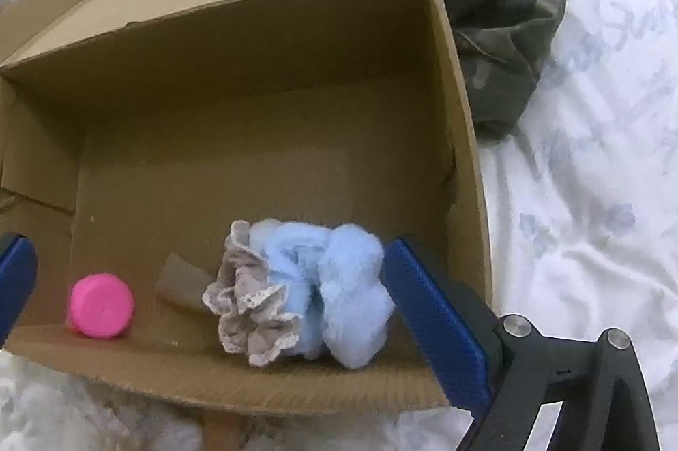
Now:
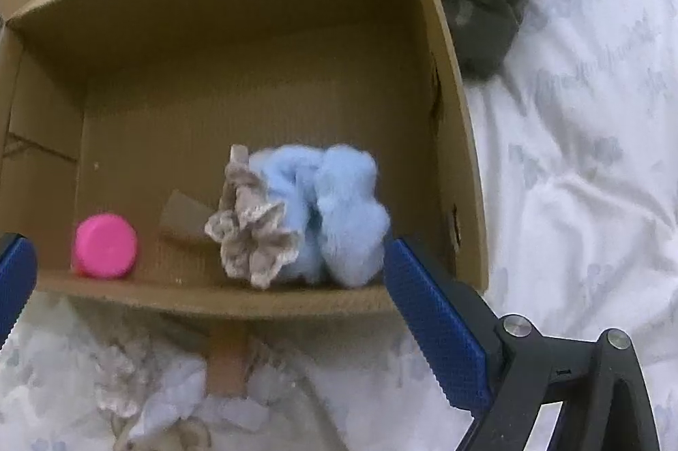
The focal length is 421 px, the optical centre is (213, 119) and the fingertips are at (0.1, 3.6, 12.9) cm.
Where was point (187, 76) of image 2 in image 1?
[187, 131]
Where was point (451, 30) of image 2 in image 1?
[470, 98]
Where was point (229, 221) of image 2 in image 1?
[227, 299]
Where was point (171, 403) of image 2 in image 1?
out of view
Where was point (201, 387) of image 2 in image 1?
out of view
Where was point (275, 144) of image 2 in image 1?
[279, 217]
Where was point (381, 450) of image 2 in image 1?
out of view
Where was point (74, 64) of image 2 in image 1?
[71, 109]
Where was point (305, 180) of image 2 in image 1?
[308, 261]
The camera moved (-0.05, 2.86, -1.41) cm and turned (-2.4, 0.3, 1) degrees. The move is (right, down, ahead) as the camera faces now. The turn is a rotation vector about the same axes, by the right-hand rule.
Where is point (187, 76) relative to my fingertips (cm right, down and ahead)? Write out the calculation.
Same point in image 1: (187, 131)
Lens distortion: small
With the camera's turn undone = (187, 131) rotated by (2.4, -0.3, -1) degrees = (185, 114)
Parallax in y = 114 - 76 = 38 px
Pixels from centre = 114 - 119 = -5 px
Depth = (focal length · move down - pixels from centre · move ahead) / parallax = (421 · 2.86 - (-5) · (-1.41)) / 38 = (1204.06 - 7.05) / 38 = 1197.01 / 38 = 31.5 cm
Right of the camera = (x - centre x) · depth / focal length = (187 - 213) · 31.5 / 421 = -1.9 cm
Down from the camera = (y - centre y) · depth / focal length = (76 - 119) · 31.5 / 421 = -3.2 cm
From the fingertips = (right, down, depth) - fingertips = (-1.9, -3.2, 31.5) - (0.1, 3.6, 12.9) = (-2.0, -6.8, 18.6) cm
Between the fingers? no
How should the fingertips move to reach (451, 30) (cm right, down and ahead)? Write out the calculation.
Same point in image 1: (470, 98)
Lens distortion: too large to triangulate
Depth by eye ≈ 23.1 cm
Right of the camera ≈ 15.0 cm
Down from the camera ≈ -5.6 cm
From the fingertips = (right, down, depth) - fingertips = (15.0, -5.6, 23.1) - (0.1, 3.6, 12.9) = (14.9, -9.2, 10.2) cm
Between the fingers? no
